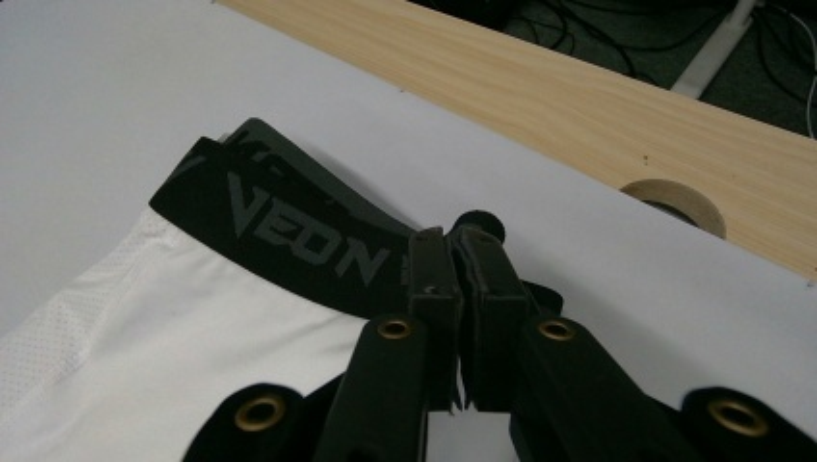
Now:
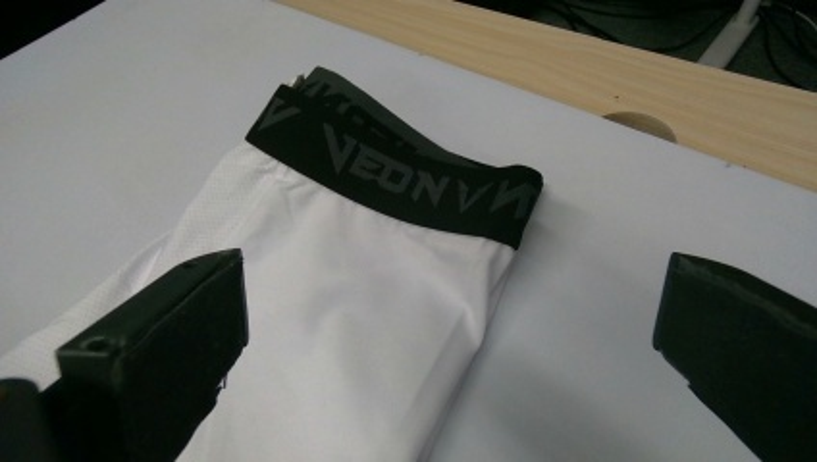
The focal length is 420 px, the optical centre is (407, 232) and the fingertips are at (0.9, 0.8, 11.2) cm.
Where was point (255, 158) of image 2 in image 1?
[143, 219]
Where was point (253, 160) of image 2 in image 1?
[141, 222]
